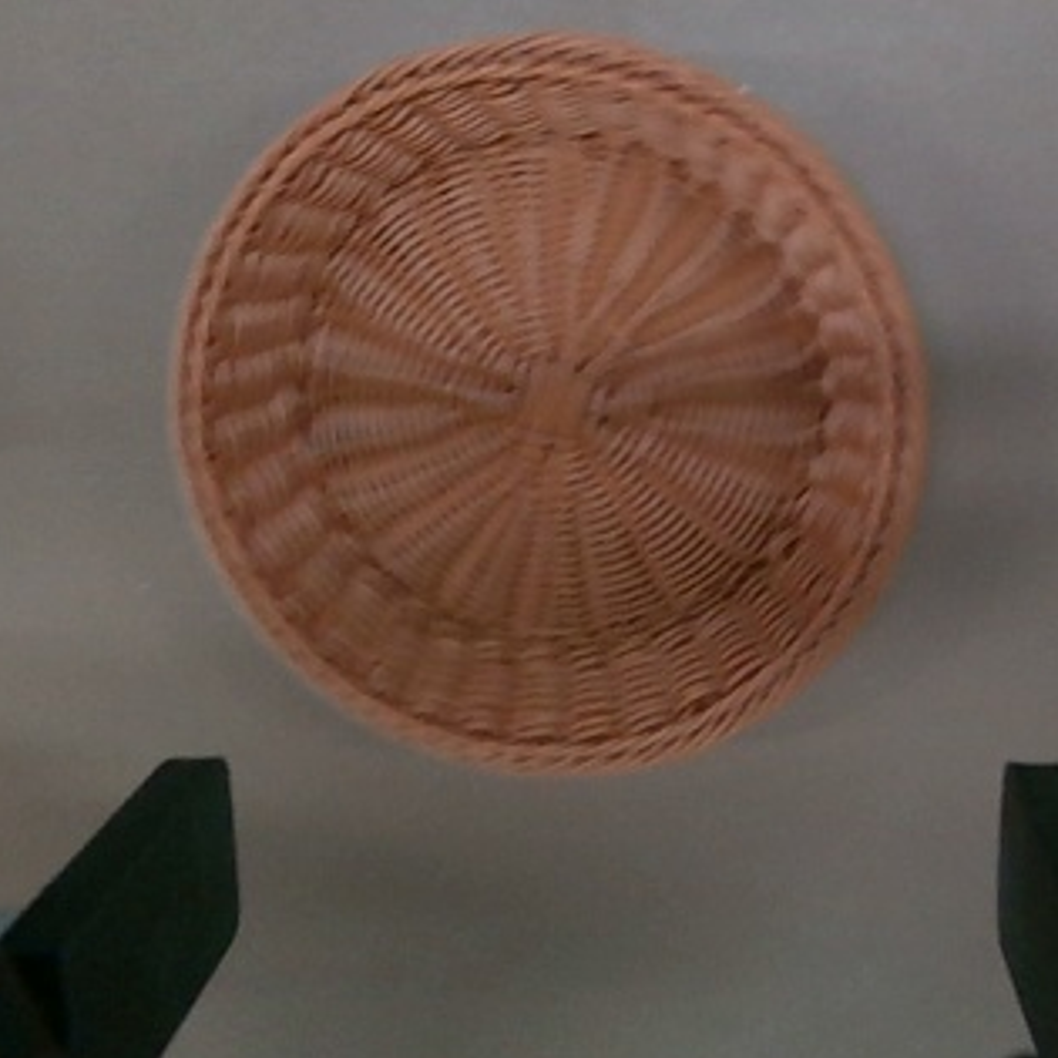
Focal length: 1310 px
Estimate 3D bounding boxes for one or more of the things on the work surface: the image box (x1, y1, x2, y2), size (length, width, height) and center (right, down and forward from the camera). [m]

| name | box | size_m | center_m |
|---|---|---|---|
| brown wicker basket | [175, 34, 924, 773] | [0.283, 0.281, 0.059] | [0.012, -0.049, 0.532] |

